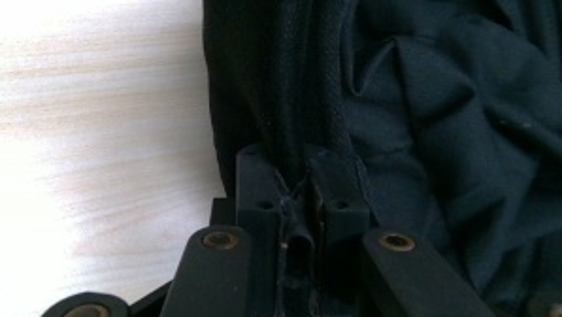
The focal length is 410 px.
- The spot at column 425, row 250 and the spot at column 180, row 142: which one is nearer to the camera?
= spot at column 425, row 250
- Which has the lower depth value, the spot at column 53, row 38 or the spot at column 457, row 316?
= spot at column 457, row 316
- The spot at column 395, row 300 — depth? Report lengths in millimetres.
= 62
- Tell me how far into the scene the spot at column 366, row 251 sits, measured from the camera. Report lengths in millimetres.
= 73
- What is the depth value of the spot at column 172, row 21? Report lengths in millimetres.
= 182
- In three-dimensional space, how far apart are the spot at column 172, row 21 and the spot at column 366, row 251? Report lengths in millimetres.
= 149
